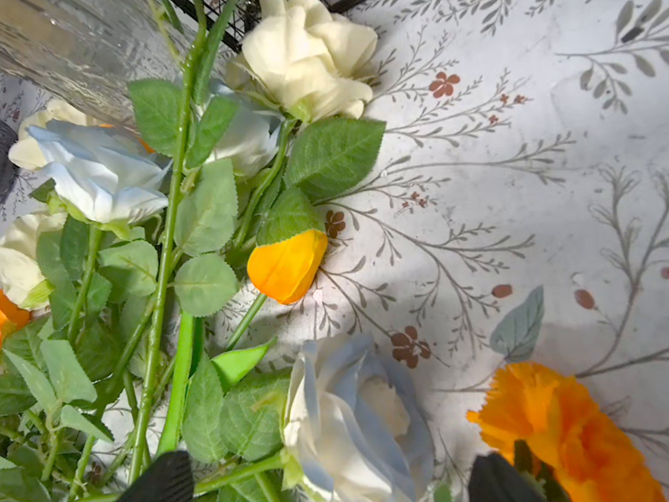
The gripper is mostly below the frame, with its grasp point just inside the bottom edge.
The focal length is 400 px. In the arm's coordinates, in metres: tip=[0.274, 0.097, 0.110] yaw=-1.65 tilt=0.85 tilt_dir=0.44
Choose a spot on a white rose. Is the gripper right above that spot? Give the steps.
White rose: pixel (353, 420)
Going straight down, the gripper lands at: (448, 416)
Offset right in the picture ≈ -0.022 m
Offset up in the picture ≈ 0.003 m
Picture right, in the arm's axes = (cos(yaw), sin(yaw)) = (cos(-1.65), sin(-1.65)) = (-0.079, -0.997)
Picture up, in the arm's axes = (-sin(yaw), cos(yaw)) = (0.997, -0.079)
Move = offset right * picture right + offset up * picture up = -0.022 * (-0.079, -0.997) + 0.003 * (0.997, -0.079) = (0.005, 0.022) m
Target = tip + move = (0.274, 0.097) + (0.005, 0.022) = (0.279, 0.119) m
Distance to move = sqrt(0.005^2 + 0.022^2) = 0.023 m
Lined up (within 0.02 m)? 0.023 >= 0.02, so no
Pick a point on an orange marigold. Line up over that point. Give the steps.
Orange marigold: pixel (584, 453)
Going straight down, the gripper lands at: (448, 416)
Offset right in the picture ≈ 0.051 m
Offset up in the picture ≈ -0.001 m
Picture right, in the arm's axes = (cos(yaw), sin(yaw)) = (cos(-1.65), sin(-1.65)) = (-0.079, -0.997)
Picture up, in the arm's axes = (-sin(yaw), cos(yaw)) = (0.997, -0.079)
Move = offset right * picture right + offset up * picture up = 0.051 * (-0.079, -0.997) + (-0.001) * (0.997, -0.079) = (-0.005, -0.051) m
Target = tip + move = (0.274, 0.097) + (-0.005, -0.051) = (0.269, 0.046) m
Distance to move = sqrt((-0.005)^2 + (-0.051)^2) = 0.051 m
Lined up before moving (within 0.02 m)? 0.051 >= 0.02, so no
